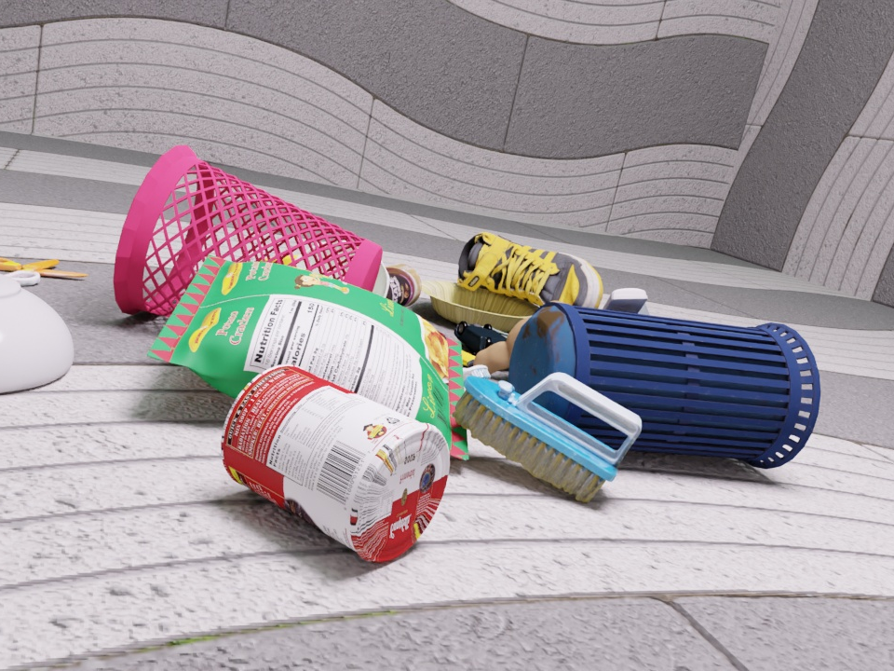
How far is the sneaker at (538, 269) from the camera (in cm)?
118.2
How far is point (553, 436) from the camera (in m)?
0.643
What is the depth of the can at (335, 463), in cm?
53.1
